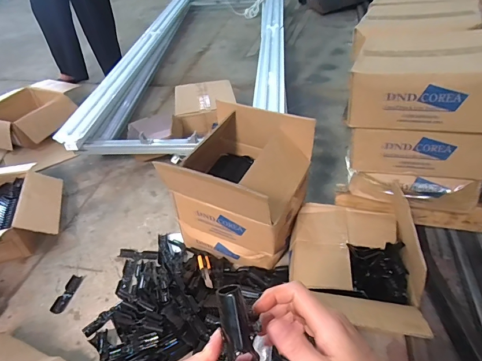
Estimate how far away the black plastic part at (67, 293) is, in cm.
105.4
